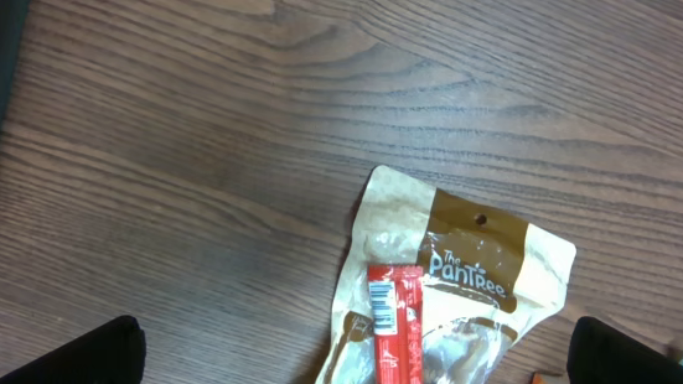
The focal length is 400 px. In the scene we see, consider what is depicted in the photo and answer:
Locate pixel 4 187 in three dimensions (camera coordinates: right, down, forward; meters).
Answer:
(-0.213, -0.003, 0.257)

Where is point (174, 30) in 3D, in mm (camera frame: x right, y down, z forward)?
(-101, -98, 247)

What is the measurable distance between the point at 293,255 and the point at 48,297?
16.5 cm

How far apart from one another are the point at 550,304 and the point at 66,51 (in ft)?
1.133

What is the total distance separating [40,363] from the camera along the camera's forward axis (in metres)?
0.070

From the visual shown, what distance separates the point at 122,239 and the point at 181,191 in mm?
51

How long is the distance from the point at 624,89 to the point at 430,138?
134 millimetres

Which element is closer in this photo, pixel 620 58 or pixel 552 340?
pixel 620 58

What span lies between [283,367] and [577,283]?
216mm

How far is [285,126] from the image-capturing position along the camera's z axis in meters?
0.257

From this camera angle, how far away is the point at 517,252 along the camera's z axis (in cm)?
25.9

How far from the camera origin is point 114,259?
0.266 meters

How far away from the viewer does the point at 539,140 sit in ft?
0.867

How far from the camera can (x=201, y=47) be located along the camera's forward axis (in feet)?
0.816

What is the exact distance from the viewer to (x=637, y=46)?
25.7 centimetres

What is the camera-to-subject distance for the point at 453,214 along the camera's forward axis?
260mm

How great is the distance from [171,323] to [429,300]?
0.173 m

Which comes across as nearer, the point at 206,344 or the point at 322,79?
the point at 322,79

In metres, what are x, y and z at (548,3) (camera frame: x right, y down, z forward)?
(0.131, -0.120, 0.252)

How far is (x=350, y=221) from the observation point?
0.267m
